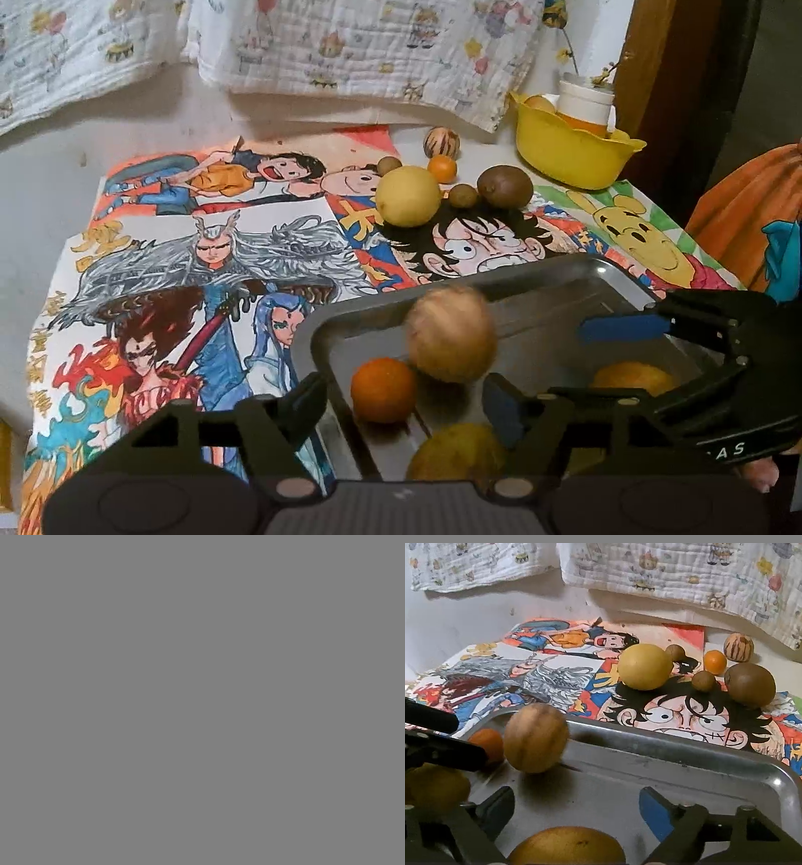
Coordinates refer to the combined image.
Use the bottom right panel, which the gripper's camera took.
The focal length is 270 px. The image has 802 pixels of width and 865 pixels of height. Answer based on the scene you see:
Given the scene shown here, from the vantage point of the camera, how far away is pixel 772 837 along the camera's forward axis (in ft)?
0.216

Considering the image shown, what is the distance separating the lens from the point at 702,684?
11.77 inches

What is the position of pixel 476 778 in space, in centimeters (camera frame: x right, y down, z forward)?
(-10.5, 6.1, 20.2)

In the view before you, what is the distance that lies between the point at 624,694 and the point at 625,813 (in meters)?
0.163

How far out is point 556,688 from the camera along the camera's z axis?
0.327m

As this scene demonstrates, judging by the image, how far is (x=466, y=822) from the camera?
71 mm

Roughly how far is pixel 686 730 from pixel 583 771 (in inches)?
4.28

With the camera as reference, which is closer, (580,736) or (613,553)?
(580,736)

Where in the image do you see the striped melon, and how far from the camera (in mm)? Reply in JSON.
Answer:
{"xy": [536, 738], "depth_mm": 183}

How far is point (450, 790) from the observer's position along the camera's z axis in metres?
0.146

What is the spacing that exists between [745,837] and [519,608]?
1.994 feet

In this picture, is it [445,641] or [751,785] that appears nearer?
[751,785]

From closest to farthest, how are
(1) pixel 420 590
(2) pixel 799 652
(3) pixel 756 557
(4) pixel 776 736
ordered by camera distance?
(4) pixel 776 736 → (3) pixel 756 557 → (2) pixel 799 652 → (1) pixel 420 590

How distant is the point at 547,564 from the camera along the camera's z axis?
1.537 ft

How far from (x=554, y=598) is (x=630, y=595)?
0.169 m

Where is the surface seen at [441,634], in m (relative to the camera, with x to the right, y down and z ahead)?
(-0.480, -0.221, 0.692)

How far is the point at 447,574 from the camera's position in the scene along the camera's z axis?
0.554 m

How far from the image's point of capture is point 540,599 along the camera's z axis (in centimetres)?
54.0
